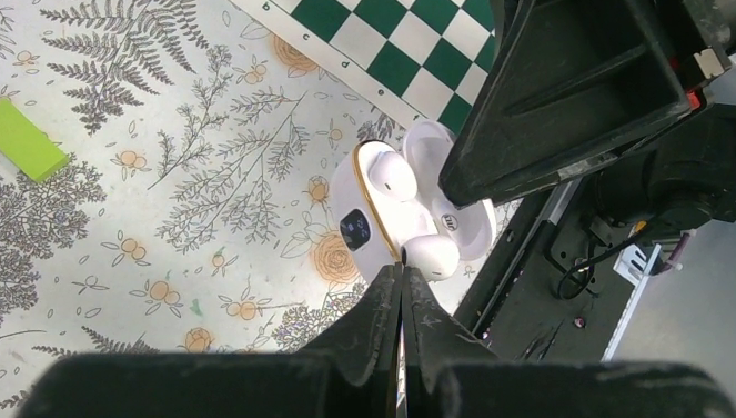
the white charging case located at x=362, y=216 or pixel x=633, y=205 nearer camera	the white charging case located at x=362, y=216
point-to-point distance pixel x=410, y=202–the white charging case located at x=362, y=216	0.7 inches
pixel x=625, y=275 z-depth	17.7 inches
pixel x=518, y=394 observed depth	1.2 inches
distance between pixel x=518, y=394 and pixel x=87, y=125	14.8 inches
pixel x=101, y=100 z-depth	13.6 inches
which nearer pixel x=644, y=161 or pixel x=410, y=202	pixel x=410, y=202
